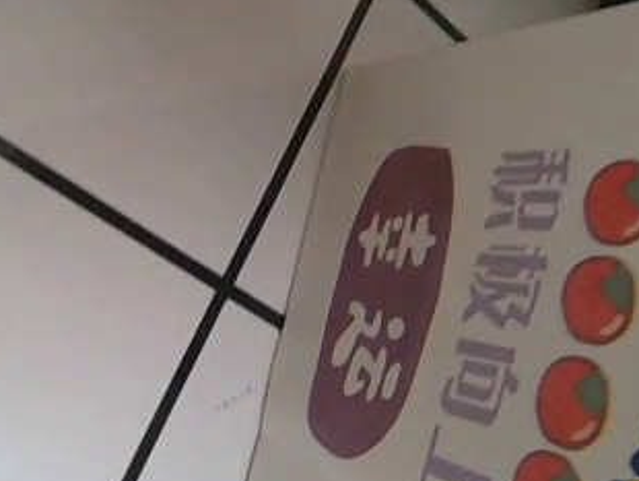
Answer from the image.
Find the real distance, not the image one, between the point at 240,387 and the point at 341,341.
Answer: 31 mm.
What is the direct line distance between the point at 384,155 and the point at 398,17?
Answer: 52 mm.
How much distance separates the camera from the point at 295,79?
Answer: 212 mm.
